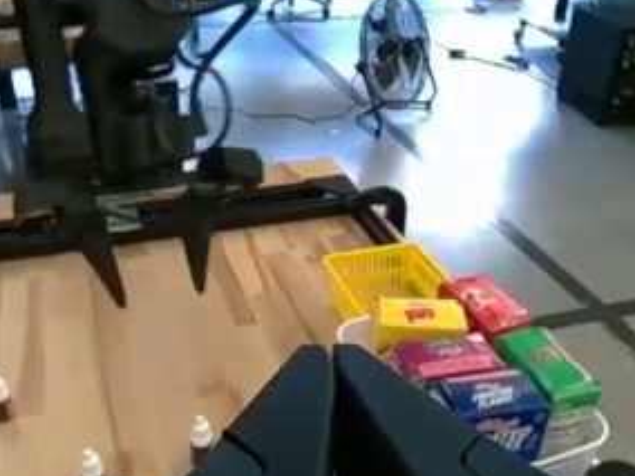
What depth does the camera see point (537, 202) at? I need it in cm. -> 285.3 cm
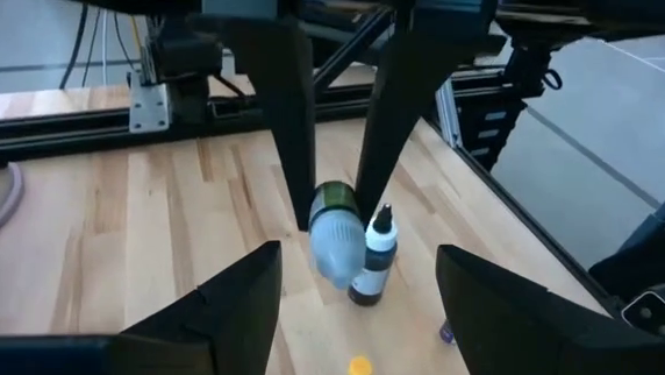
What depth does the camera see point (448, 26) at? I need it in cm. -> 10.1 cm
